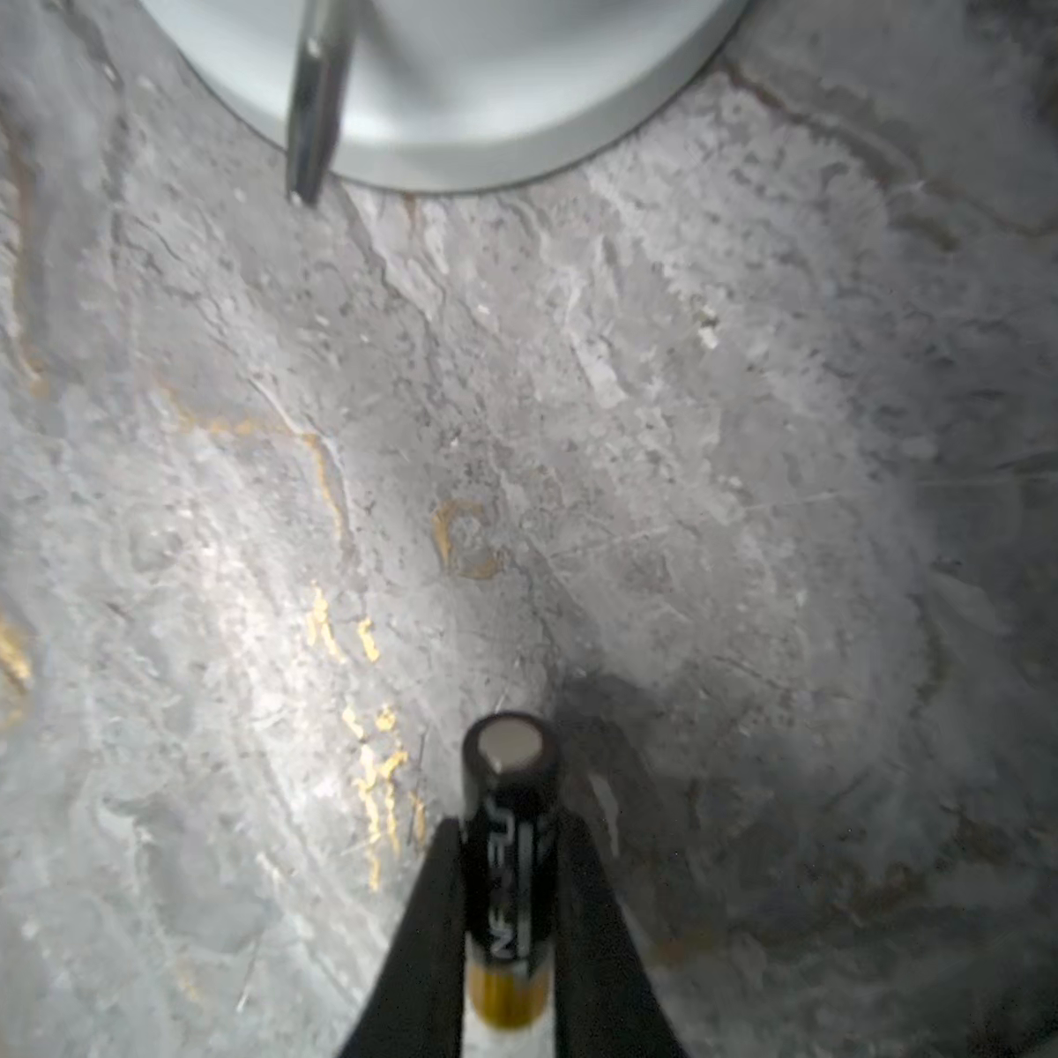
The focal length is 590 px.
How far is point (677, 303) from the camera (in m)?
0.10
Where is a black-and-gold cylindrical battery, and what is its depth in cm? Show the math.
Position in the image: (522, 894)
Opposite edges: (465, 871), (556, 871)
Size in the image = 556 - 465 = 91 px
Actual size ≈ 1.2 cm
Distance from the camera = focal length * actual size / size in the image = 590 * 1.2 / 91 = 7.8 cm
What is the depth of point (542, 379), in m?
0.10
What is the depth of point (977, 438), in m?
0.10
